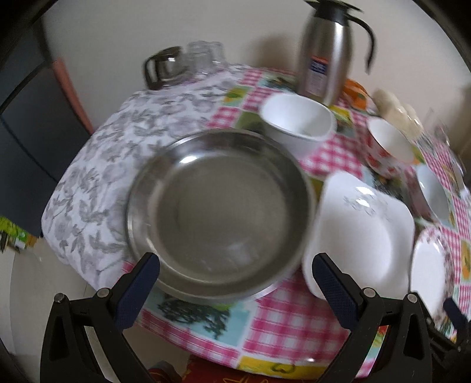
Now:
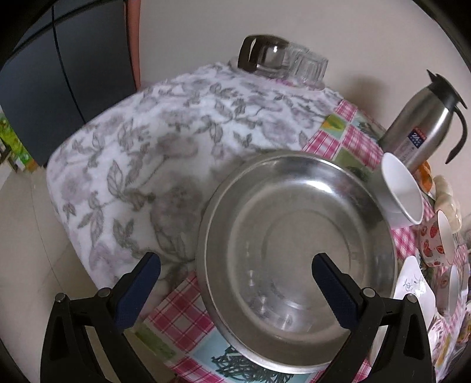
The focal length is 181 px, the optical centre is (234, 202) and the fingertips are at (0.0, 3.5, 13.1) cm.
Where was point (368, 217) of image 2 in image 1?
[269, 157]
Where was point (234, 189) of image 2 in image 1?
[142, 187]
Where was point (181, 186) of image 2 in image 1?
[120, 197]
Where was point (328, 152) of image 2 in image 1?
[226, 122]
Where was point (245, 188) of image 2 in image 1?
[150, 180]
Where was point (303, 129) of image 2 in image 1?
[203, 114]
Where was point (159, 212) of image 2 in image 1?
[111, 219]
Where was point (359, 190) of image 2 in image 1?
[250, 139]
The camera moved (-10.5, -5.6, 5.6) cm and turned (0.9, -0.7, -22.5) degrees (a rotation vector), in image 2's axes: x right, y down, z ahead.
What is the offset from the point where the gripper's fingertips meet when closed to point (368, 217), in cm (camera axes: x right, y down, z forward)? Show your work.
Match in image 1: (269, 157)
Lens distortion: too large to triangulate
Depth ≈ 18.8 cm
Right of the camera ≈ 17.4 cm
Down from the camera ≈ 1.9 cm
Offset = (right, down, depth) - fingertips = (17.4, 1.9, 18.8) - (0.0, 3.5, 13.1) = (17.4, -1.6, 5.7) cm
Would the fingertips close on that exact spot? no
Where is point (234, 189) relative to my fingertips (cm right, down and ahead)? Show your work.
Match in image 1: (142, 187)
Lens distortion: too large to triangulate
Depth ≈ 16.9 cm
Right of the camera = (x - centre x) × depth / focal length = (234 - 234) × 16.9 / 181 = 0.0 cm
Down from the camera = (y - centre y) × depth / focal length = (189 - 202) × 16.9 / 181 = -1.2 cm
Offset = (right, down, depth) - fingertips = (0.0, -1.2, 16.9) - (0.0, 3.5, 13.1) = (0.0, -4.7, 3.8) cm
Would the fingertips close on that exact spot? no
